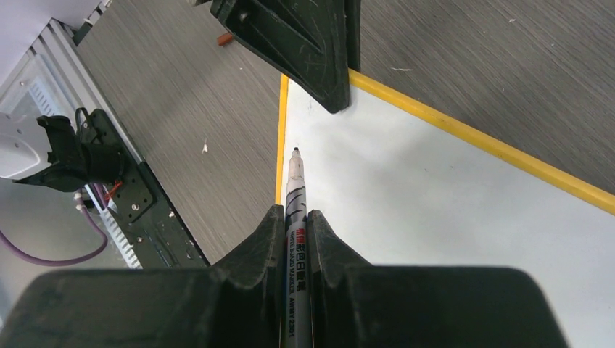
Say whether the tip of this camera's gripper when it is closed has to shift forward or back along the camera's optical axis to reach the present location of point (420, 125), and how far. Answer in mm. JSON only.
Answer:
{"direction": "forward", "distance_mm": 20}

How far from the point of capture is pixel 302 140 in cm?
22.3

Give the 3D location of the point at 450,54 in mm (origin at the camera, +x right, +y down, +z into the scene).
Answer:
(171, -144, 361)

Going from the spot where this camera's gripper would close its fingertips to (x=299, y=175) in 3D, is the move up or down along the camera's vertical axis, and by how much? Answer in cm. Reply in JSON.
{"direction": "up", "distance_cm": 2.0}

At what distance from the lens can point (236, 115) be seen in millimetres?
452

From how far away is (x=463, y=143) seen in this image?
161 mm

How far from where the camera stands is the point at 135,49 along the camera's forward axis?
513 millimetres

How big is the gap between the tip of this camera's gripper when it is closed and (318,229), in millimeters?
38

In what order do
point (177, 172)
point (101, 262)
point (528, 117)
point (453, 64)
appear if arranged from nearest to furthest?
point (528, 117), point (453, 64), point (177, 172), point (101, 262)

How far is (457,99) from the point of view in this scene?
1.177ft

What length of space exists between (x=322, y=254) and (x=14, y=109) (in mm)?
785

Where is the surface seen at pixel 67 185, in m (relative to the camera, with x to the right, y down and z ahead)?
(-0.320, 0.010, 0.421)

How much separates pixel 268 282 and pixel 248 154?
0.385m

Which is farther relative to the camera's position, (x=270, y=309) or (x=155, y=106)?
(x=155, y=106)

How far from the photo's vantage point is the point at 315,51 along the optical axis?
0.539 ft

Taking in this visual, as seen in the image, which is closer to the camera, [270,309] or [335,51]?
[270,309]

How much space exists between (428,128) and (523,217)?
0.068 meters

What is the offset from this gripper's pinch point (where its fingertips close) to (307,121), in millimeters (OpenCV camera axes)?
(6, -56, 62)

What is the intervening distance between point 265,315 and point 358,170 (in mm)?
156

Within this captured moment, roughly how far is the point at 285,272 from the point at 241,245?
0.022 metres

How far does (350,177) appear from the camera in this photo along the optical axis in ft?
0.722

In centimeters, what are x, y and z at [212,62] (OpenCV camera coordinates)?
(-13.6, -17.2, 46.5)

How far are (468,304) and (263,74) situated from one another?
442 millimetres

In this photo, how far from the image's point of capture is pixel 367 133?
0.628 feet

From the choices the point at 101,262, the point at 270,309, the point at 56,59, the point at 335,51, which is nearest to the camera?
the point at 270,309

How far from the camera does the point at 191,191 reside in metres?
0.477
